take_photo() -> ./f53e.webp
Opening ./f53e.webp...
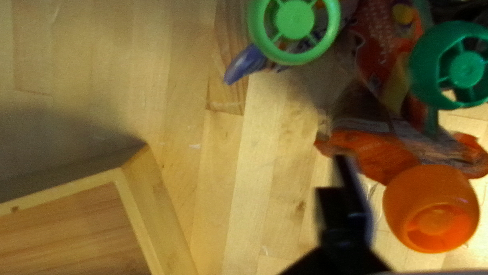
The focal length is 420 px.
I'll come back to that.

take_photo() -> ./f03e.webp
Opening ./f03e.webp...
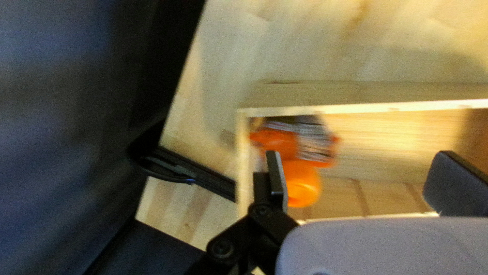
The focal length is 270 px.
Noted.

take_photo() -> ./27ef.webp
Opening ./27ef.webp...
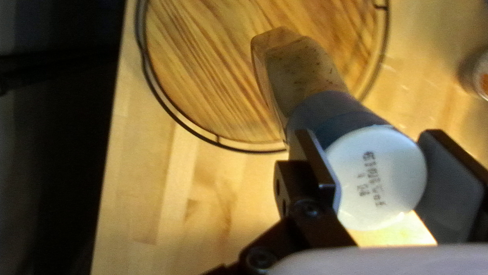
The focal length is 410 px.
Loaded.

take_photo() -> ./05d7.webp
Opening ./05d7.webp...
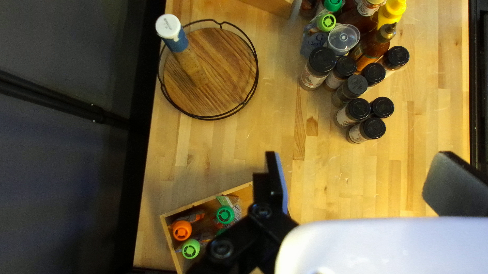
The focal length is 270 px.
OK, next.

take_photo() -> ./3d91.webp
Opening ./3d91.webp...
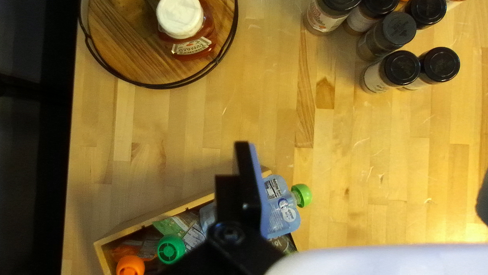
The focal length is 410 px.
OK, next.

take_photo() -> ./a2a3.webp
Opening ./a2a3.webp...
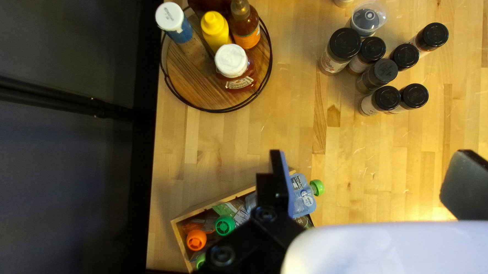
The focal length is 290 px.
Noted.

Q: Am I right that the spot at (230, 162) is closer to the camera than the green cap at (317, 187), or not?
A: no
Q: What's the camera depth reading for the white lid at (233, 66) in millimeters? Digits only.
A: 476
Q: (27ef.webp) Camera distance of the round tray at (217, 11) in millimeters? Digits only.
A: 406
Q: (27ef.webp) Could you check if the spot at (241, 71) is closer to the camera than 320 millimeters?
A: no
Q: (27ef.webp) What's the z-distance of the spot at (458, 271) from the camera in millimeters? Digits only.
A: 81
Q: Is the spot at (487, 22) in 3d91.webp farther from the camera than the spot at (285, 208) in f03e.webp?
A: yes
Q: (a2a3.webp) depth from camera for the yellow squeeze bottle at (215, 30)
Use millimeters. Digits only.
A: 494
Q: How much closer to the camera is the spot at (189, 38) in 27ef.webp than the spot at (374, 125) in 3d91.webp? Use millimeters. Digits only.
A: 234
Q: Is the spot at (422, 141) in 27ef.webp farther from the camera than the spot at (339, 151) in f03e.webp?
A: no
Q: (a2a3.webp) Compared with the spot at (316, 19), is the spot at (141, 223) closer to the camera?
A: no
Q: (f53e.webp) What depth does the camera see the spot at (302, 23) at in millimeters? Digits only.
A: 138
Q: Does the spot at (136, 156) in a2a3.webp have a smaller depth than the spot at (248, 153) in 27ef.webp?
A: no
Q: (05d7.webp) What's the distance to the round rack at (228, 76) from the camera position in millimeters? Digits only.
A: 644
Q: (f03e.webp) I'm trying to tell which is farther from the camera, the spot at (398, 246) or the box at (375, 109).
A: box at (375, 109)
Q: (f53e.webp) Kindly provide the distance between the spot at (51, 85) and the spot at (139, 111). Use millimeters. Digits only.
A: 67
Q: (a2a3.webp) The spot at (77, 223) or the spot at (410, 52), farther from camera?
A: spot at (77, 223)
